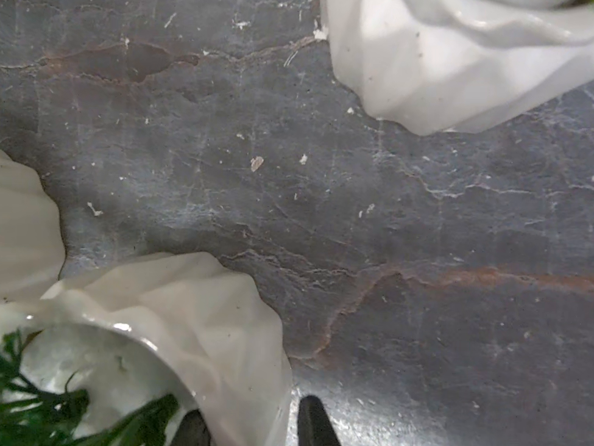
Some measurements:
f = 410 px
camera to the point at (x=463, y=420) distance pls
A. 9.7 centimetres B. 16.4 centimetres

B

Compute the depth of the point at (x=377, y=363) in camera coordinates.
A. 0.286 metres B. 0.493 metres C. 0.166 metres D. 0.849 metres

C

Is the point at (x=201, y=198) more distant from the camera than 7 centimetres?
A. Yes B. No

A

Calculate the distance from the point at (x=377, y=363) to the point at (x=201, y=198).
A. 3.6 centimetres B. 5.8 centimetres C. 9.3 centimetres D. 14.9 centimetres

C

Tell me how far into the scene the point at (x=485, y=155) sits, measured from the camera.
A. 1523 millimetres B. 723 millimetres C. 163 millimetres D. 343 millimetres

C

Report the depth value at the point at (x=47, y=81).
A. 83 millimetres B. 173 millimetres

B

